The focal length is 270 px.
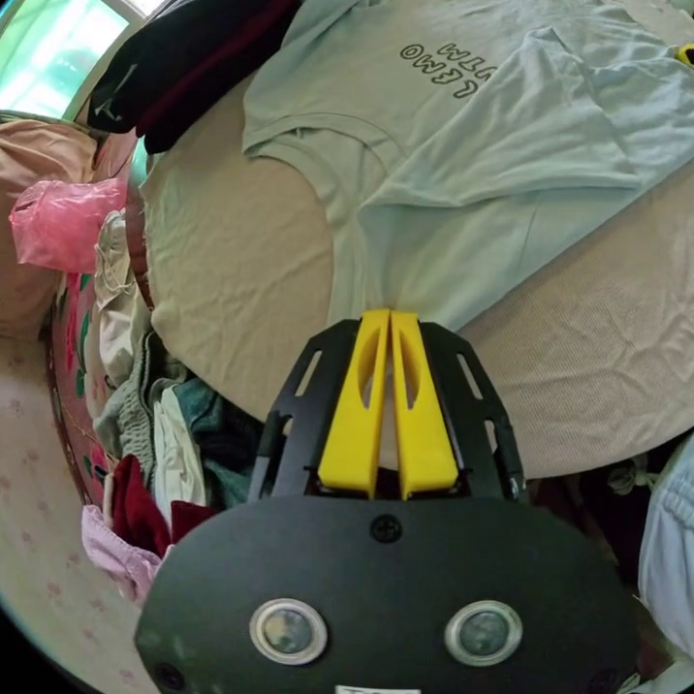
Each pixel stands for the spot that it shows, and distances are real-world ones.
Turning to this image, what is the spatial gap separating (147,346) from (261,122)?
0.360m

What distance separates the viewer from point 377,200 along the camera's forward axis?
18.3 cm

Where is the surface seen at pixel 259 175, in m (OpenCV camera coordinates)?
(-0.099, -0.176, 0.247)

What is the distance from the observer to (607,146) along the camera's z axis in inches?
4.41

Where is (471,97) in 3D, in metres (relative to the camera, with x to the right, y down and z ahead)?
(0.103, -0.221, 0.159)

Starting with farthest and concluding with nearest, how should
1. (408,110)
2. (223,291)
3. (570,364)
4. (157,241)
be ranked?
(157,241) → (223,291) → (408,110) → (570,364)

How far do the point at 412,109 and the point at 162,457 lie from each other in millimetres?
456

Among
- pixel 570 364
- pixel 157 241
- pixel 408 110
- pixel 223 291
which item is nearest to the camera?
pixel 570 364

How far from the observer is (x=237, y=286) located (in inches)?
9.95

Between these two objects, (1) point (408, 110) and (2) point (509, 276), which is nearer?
(2) point (509, 276)

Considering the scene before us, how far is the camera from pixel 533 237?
0.146 m

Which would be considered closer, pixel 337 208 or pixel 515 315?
pixel 515 315

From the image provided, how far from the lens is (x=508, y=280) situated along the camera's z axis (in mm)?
154

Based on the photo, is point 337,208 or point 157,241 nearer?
point 337,208

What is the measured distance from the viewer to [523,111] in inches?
5.45

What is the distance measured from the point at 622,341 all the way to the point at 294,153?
0.332 metres

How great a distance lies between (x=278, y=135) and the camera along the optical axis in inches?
9.10

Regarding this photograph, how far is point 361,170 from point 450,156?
0.250 feet

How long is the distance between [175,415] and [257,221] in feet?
0.803

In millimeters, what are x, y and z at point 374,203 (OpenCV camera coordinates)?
(18, -107, 185)

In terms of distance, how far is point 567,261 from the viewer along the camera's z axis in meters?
0.142

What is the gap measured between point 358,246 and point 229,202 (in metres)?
0.174

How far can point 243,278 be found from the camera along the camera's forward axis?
25.0 centimetres
